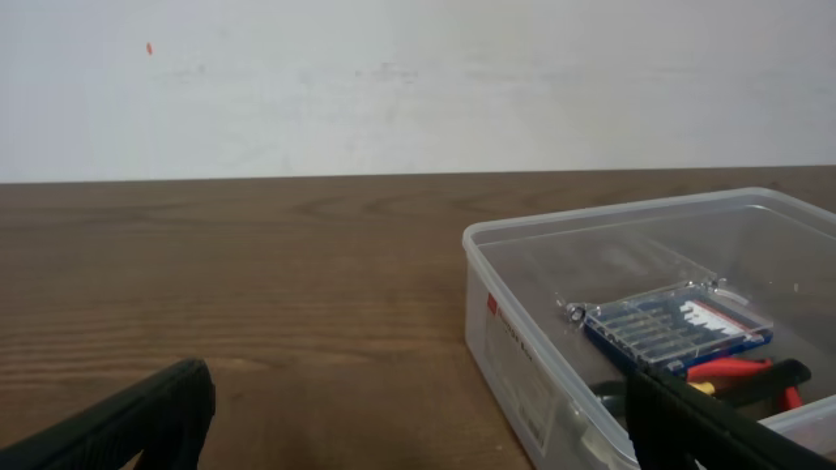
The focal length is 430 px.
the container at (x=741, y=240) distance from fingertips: 0.44 m
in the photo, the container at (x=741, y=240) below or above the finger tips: above
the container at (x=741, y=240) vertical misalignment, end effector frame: down by 0.11 m
